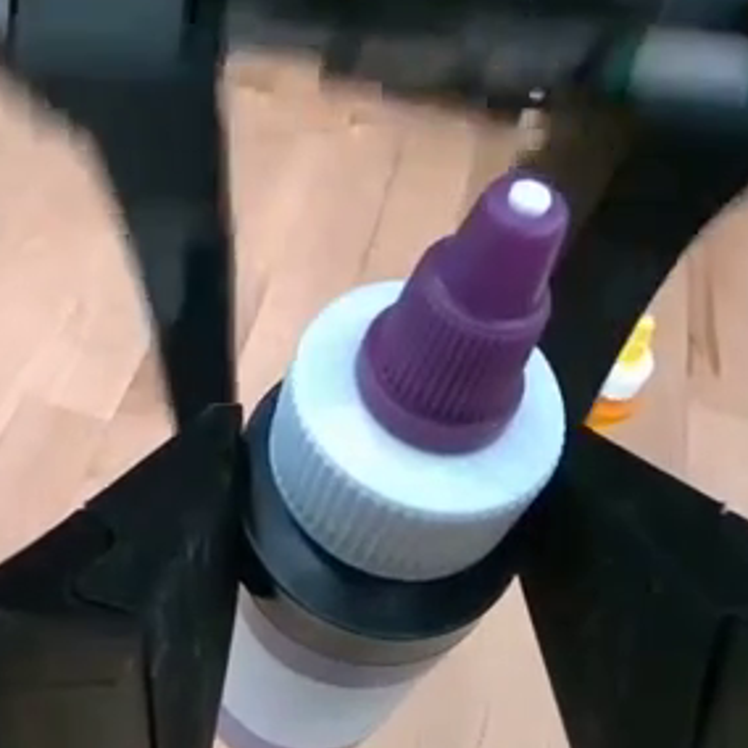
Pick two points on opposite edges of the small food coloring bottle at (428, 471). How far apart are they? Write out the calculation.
True span ≈ 3.1 cm
Edges: (250, 454), (547, 483)
Apparent span = √((547 - 250)² + (483 - 454)²) = 298 px
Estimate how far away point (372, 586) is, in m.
0.09
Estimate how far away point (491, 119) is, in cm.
58.1
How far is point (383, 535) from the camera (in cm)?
8.0
